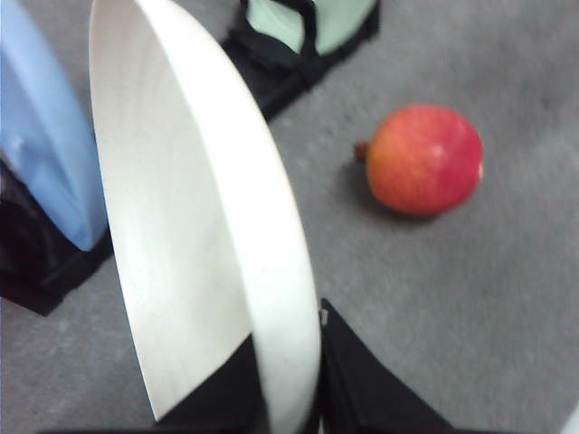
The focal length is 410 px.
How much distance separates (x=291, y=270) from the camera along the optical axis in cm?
8.2

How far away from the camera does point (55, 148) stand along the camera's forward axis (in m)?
0.22

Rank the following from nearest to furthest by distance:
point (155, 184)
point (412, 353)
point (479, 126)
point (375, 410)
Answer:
point (375, 410), point (155, 184), point (412, 353), point (479, 126)

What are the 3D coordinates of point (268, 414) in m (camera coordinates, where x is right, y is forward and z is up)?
(-0.006, 0.079, -0.038)

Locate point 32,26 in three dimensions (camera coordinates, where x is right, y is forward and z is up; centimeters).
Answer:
(-14.3, 21.8, 10.1)

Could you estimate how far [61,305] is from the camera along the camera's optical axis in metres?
0.33

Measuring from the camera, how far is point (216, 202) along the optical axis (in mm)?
172

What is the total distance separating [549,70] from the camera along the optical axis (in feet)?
1.23

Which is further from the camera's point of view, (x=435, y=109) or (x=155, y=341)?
(x=435, y=109)

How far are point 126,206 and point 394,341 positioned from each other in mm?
188

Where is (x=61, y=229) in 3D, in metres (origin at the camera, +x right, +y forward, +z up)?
(-0.191, 0.329, -0.010)

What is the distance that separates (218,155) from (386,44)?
0.40 m

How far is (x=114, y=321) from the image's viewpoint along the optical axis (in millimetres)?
314

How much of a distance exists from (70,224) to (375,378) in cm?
31.3

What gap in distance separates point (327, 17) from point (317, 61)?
0.04 metres

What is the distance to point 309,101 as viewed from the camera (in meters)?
0.40

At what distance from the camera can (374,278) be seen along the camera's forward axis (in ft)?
0.98

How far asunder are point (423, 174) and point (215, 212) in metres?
0.15

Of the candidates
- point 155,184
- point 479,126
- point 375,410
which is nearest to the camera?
point 375,410

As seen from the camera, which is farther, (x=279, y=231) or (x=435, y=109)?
(x=435, y=109)

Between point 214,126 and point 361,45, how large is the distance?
0.39 metres

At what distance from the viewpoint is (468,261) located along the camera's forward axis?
0.29 meters

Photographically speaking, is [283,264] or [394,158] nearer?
[283,264]
